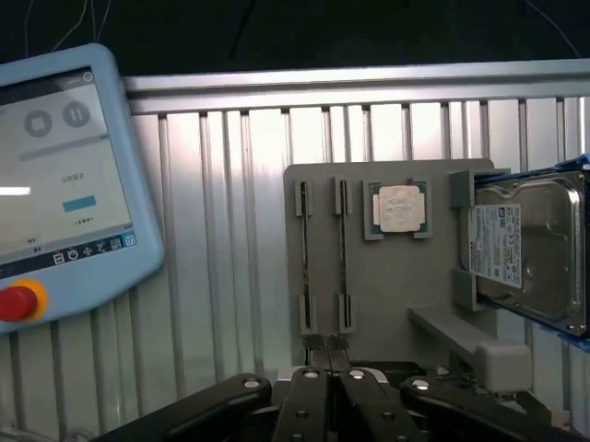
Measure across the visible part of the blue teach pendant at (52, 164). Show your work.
Real span ≈ 22.8 cm
Edge pixels: (28, 58), (86, 310)
Apparent span = √((86 − 28)² + (310 − 58)²) = 259 px
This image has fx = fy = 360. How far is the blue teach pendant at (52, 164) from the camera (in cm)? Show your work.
Distance = focal length × real span ÷ apparent span = 360 × 22.8 ÷ 259 = 31.7 cm
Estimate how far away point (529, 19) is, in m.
1.22
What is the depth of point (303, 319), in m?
0.34
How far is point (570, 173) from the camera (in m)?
0.22
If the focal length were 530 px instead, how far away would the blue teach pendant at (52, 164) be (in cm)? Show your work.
Distance = focal length × real span ÷ apparent span = 530 × 22.8 ÷ 259 = 46.7 cm
